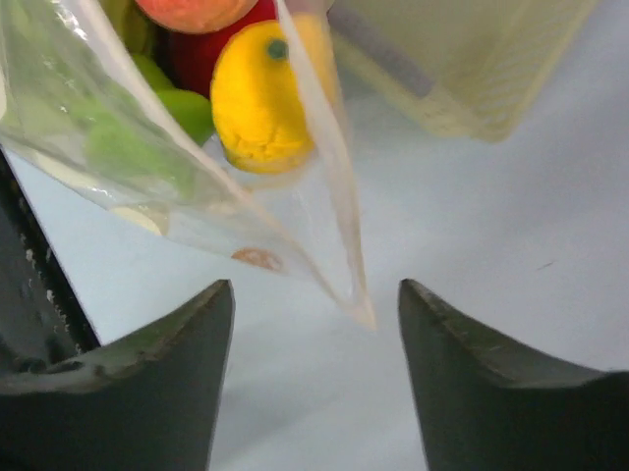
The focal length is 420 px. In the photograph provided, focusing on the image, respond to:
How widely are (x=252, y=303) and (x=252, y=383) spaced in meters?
0.068

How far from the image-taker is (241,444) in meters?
0.355

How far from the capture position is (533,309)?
15.90 inches

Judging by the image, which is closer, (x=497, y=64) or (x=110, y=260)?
(x=110, y=260)

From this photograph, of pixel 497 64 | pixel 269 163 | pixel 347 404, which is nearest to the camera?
pixel 269 163

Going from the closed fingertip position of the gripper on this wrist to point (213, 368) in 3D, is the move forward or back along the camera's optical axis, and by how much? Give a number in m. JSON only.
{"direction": "back", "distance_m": 0.029}

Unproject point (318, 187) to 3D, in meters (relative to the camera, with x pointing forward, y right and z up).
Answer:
(0.344, 0.004, 0.039)

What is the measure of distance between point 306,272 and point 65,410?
0.981 feet

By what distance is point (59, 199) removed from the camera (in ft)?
1.000

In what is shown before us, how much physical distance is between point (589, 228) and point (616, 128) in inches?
3.90

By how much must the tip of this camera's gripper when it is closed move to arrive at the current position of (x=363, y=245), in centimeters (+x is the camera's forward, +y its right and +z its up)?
(20.9, 4.1, 0.9)

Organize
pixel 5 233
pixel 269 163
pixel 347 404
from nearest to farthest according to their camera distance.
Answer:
pixel 269 163
pixel 5 233
pixel 347 404

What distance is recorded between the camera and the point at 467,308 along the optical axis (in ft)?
1.273

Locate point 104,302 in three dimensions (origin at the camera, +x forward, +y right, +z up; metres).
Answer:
(0.319, -0.159, -0.051)

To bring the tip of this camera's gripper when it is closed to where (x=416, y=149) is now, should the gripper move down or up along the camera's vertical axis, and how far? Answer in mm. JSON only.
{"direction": "up", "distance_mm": 91}

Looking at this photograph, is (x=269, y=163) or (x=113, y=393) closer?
(x=113, y=393)

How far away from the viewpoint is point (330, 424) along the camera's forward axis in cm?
37.2

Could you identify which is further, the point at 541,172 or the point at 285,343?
the point at 541,172

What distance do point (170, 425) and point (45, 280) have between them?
0.281 metres

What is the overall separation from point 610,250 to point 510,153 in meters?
0.153

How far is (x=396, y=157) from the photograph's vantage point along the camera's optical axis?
356 millimetres

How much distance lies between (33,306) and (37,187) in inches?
3.40

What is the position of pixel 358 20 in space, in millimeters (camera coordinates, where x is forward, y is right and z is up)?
(331, 34, 169)

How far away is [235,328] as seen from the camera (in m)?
0.343

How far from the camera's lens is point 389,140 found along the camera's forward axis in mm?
353

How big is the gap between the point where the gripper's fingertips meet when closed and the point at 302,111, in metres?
0.065

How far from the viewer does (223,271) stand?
33.5 cm
